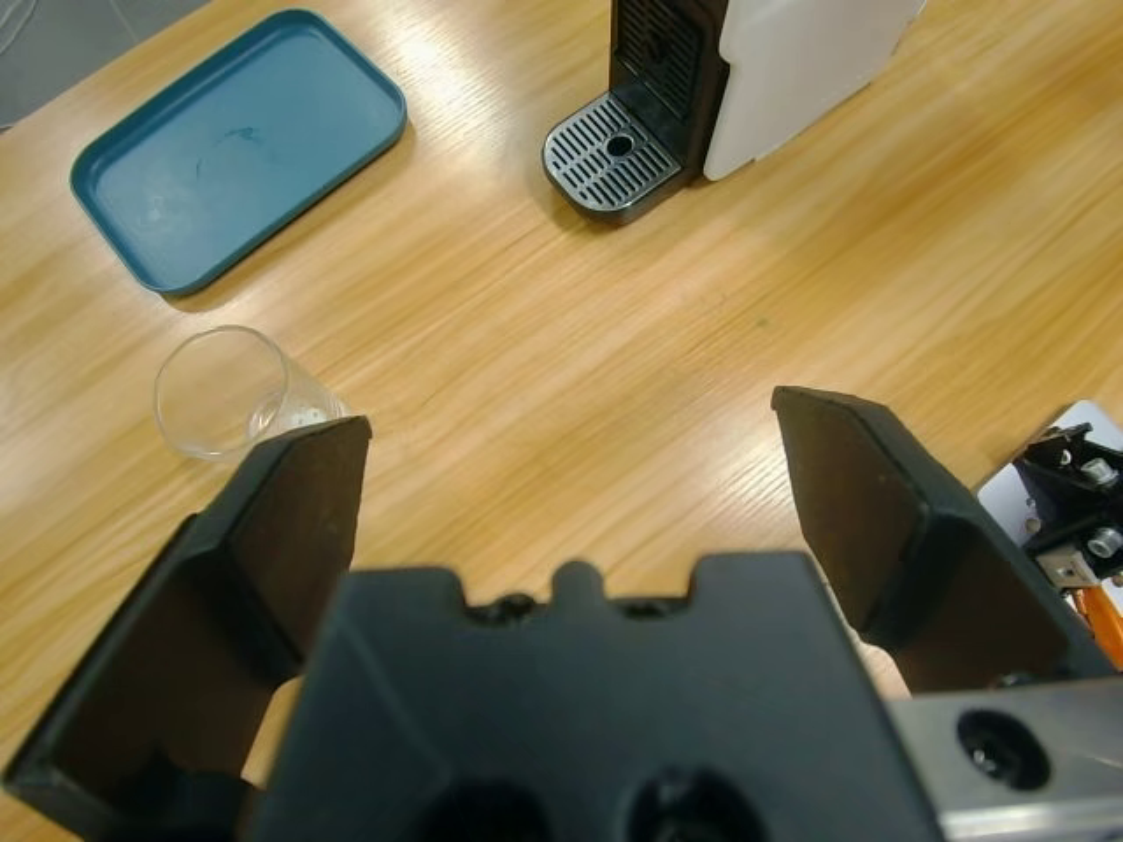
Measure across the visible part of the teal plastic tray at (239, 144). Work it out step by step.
True size ≈ 24.2 cm
Opposite edges: (108, 244), (361, 55)
Size in the image = √((361 - 108)² + (244 - 55)²) = 316 px
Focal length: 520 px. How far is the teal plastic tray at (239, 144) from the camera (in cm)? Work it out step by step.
Depth = focal length × true size / size in the image = 520 × 24.2 / 316 = 39.8 cm
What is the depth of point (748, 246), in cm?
37.5
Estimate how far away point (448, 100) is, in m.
0.409
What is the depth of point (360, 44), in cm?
42.4
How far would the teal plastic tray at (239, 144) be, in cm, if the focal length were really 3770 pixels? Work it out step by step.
Depth = focal length × true size / size in the image = 3770 × 24.2 / 316 = 288.7 cm
